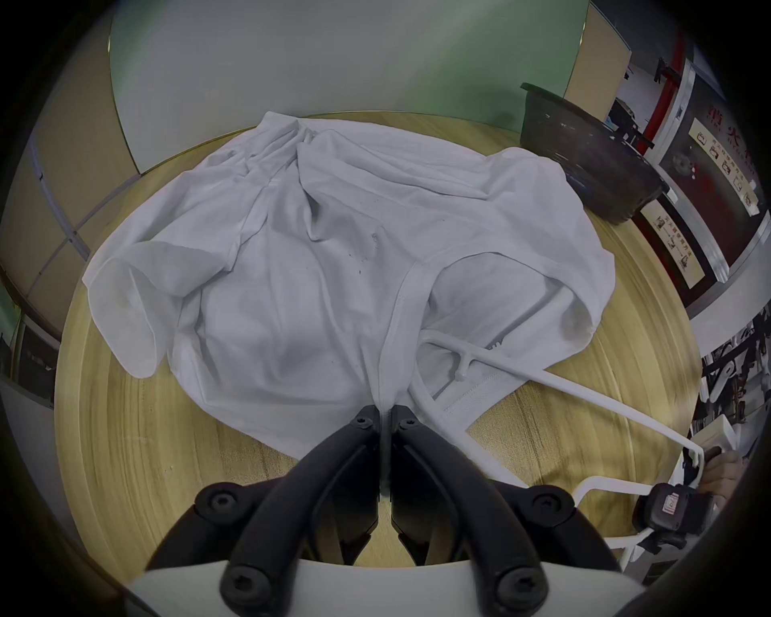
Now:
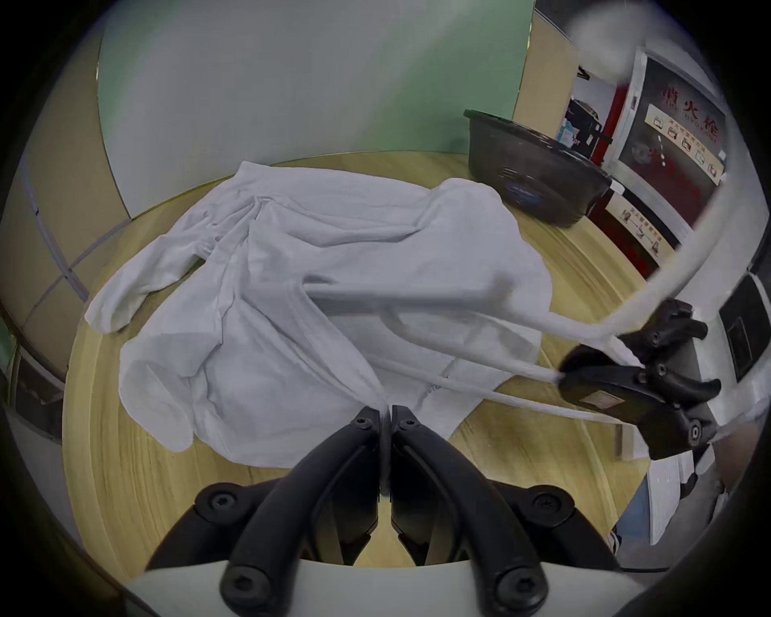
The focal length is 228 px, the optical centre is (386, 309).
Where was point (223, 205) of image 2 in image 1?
[245, 152]
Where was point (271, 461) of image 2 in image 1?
hidden
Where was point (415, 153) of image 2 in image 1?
[460, 121]
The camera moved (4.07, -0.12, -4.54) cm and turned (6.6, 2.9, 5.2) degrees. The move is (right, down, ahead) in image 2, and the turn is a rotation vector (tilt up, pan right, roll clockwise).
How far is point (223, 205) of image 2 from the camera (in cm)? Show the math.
Match in image 1: (245, 152)
Lens distortion: too large to triangulate
Depth by eye ≈ 27.6 cm
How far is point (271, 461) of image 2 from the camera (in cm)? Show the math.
Match in image 1: hidden, so can't triangulate
Depth by eye ≈ 12.2 cm
